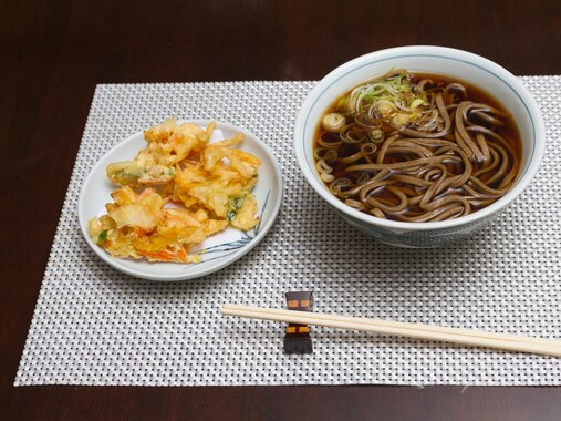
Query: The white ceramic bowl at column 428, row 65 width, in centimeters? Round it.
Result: Looks like 17 cm.
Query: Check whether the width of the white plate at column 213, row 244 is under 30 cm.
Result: yes
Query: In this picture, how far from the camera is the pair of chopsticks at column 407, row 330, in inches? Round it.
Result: It's about 26 in away.
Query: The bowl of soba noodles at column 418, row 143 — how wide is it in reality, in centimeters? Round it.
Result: I'd estimate 18 cm.
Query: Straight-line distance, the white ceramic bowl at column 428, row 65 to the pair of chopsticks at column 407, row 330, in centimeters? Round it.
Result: I get 20 cm.
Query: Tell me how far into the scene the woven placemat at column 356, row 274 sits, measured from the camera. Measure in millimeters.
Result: 716 mm from the camera.
